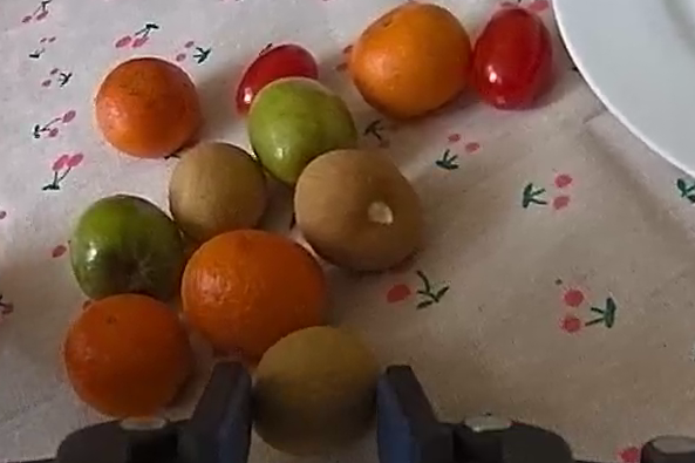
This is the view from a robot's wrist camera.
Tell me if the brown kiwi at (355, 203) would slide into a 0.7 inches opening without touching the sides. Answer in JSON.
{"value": false}
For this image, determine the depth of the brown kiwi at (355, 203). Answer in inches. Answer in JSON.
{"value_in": 7.7}
